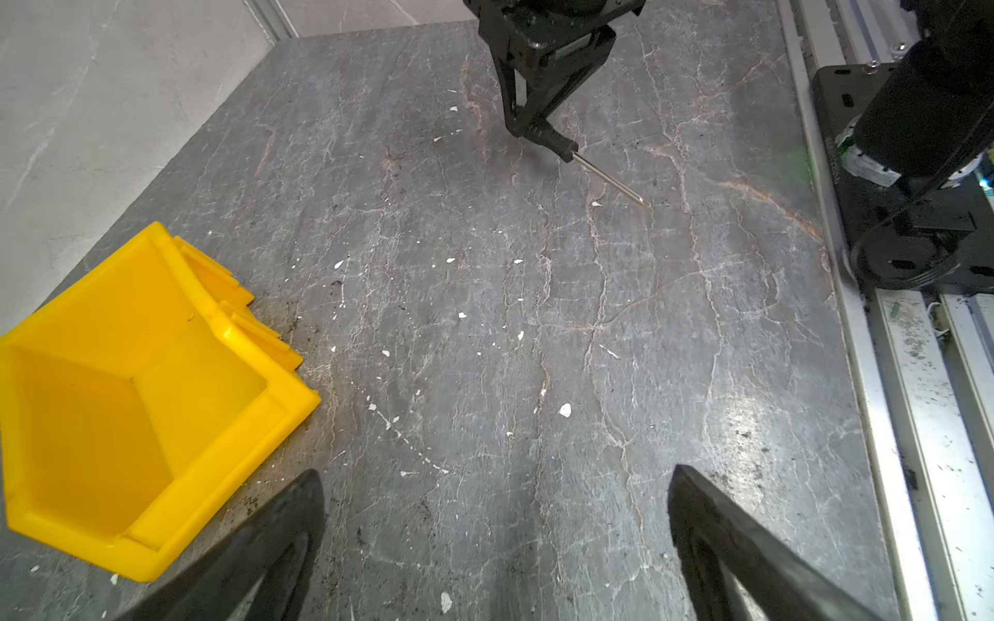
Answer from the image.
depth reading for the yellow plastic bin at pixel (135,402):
11.1 inches
